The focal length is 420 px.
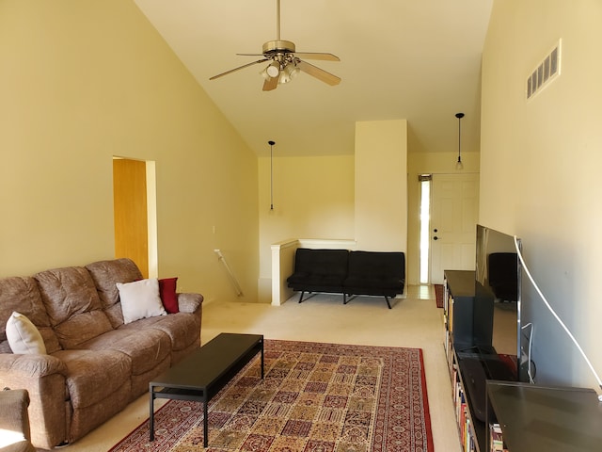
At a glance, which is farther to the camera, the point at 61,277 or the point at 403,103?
the point at 403,103

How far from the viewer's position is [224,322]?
4.91 metres

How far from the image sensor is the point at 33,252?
331cm

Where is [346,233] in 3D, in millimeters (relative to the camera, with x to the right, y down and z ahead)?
(815, 126, 7586)

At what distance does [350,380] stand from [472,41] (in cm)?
362

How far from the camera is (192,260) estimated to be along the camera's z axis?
18.0ft

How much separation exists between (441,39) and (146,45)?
10.4 ft

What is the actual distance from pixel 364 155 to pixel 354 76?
137 centimetres

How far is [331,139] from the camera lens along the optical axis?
272 inches

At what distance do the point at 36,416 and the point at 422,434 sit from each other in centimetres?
214

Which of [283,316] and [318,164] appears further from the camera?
[318,164]

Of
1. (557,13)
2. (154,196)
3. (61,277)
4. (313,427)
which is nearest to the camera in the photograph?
(557,13)

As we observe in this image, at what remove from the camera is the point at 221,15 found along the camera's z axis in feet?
14.8

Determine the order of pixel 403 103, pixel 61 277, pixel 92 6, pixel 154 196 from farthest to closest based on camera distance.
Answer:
pixel 403 103
pixel 154 196
pixel 92 6
pixel 61 277

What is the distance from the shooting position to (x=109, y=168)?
4.10 m

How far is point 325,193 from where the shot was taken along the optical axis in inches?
301

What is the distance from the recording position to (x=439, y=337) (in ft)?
14.2

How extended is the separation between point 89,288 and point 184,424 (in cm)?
149

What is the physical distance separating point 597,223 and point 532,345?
0.92 m

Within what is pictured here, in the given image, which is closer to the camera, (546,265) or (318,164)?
(546,265)

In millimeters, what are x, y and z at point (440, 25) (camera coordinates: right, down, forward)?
(1410, -2018, 4285)

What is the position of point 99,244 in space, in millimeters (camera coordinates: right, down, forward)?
(-1901, 173, 4000)

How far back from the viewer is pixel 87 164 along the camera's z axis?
3.84 meters
